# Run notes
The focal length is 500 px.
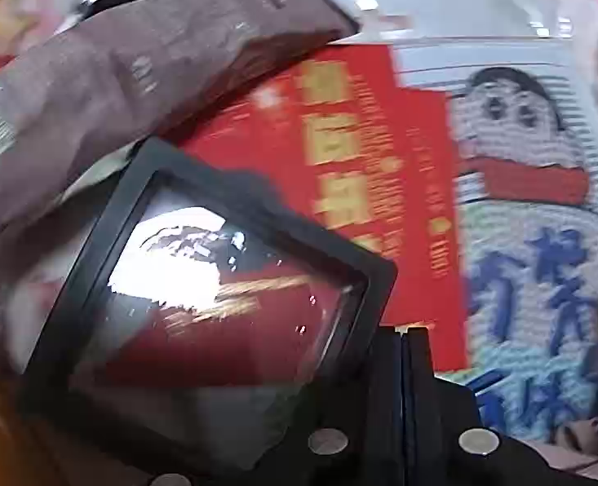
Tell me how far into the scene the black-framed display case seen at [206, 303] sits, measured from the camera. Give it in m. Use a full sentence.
The black-framed display case seen at [206, 303] appears at a camera distance of 0.12 m.
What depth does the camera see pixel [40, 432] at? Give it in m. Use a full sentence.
The distance from the camera to pixel [40, 432] is 0.11 m.
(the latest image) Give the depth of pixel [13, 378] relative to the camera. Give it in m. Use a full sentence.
The distance from the camera to pixel [13, 378] is 0.11 m.
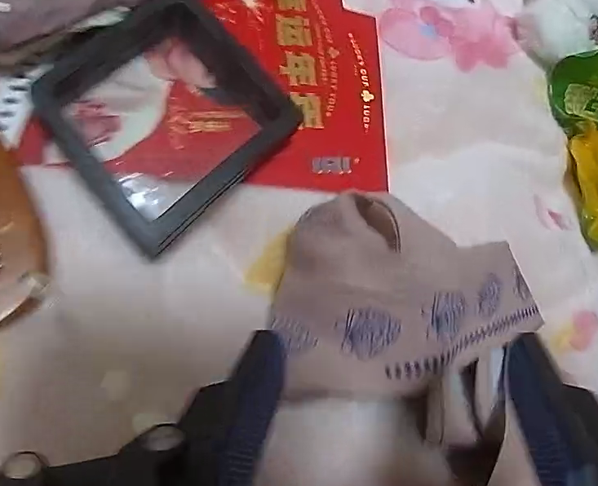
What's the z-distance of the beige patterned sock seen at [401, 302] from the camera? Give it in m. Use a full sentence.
Measured from the camera, the beige patterned sock seen at [401, 302] is 0.15 m away.
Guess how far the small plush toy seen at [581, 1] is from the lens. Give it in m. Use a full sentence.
The depth of the small plush toy seen at [581, 1] is 0.22 m.
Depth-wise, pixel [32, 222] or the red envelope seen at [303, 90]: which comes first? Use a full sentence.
Of pixel [32, 222] and the red envelope seen at [303, 90], nearest the camera position is pixel [32, 222].
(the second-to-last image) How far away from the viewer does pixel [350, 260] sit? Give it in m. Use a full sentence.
Seen from the camera, pixel [350, 260] lies at a depth of 0.12 m.
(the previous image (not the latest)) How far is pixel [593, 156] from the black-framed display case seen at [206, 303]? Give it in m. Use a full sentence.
A string stretched from pixel [593, 156] to the black-framed display case seen at [206, 303] would measure 0.15 m.
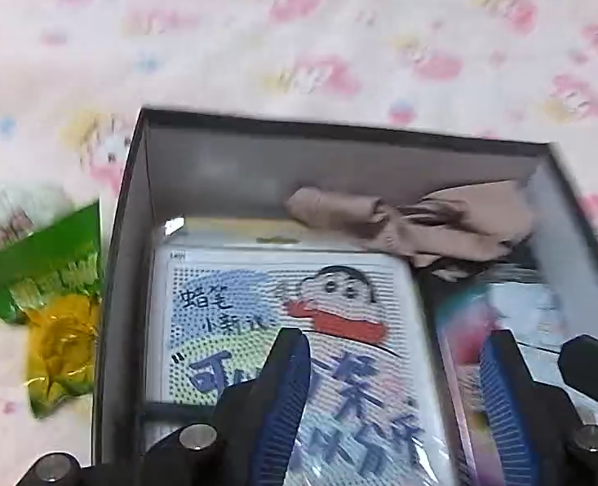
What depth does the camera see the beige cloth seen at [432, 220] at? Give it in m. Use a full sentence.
Relative to the camera, the beige cloth seen at [432, 220] sits at a depth of 0.35 m.
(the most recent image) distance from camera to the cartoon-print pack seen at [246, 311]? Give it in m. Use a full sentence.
The cartoon-print pack seen at [246, 311] has a depth from the camera of 0.30 m.
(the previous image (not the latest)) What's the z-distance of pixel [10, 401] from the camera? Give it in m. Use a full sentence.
Looking through the camera, pixel [10, 401] is about 0.12 m away.
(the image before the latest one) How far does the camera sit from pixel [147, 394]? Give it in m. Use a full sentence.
The camera sees pixel [147, 394] at a depth of 0.14 m.
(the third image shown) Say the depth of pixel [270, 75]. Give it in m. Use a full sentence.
Along the camera's viewing axis, pixel [270, 75] is 0.48 m out.
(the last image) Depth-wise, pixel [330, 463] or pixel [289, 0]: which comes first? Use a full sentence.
Between pixel [330, 463] and pixel [289, 0], the one more in the foreground is pixel [330, 463].
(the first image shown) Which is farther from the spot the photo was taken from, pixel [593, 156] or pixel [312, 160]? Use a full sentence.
Between pixel [593, 156] and pixel [312, 160], the object deeper in the scene is pixel [593, 156].
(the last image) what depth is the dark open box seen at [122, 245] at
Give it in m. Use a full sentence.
Relative to the camera, the dark open box seen at [122, 245] sits at a depth of 0.25 m.
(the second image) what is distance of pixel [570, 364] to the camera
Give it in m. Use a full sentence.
The camera sees pixel [570, 364] at a depth of 0.20 m.
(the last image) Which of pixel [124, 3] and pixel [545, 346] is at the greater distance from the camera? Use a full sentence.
Of pixel [124, 3] and pixel [545, 346], the one sitting further away is pixel [124, 3].
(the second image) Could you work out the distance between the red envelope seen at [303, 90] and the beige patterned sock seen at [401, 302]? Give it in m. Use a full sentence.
The red envelope seen at [303, 90] and the beige patterned sock seen at [401, 302] are 0.09 m apart.
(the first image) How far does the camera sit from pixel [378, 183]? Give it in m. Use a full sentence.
From the lens, pixel [378, 183] is about 0.14 m away.
